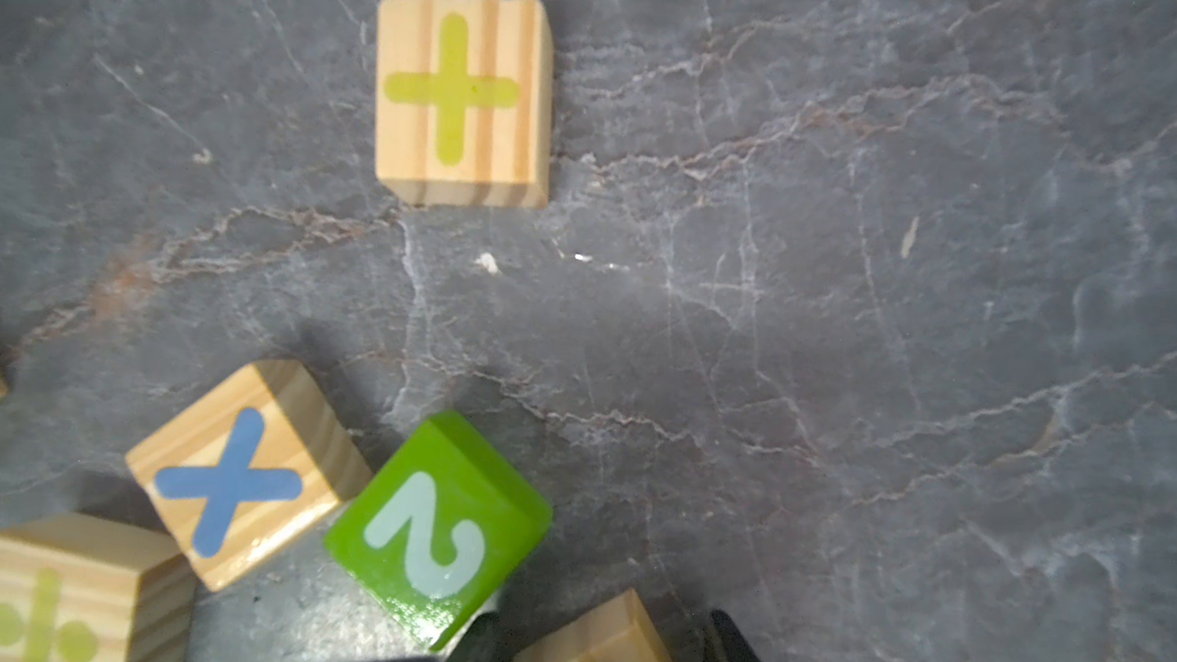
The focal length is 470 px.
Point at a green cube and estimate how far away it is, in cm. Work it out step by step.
Location: (446, 521)
Edge pixels: (380, 470), (500, 585)
Apparent span = √((500 - 380)² + (585 - 470)²) = 166 px
Real span ≈ 2.9 cm
Depth = focal length · real span / apparent span = 470 · 2.9 / 166 = 8.2 cm
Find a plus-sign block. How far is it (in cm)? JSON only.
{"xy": [85, 590], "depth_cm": 8.7}
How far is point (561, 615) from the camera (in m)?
0.099
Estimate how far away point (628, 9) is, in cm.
9.4
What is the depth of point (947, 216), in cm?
9.5
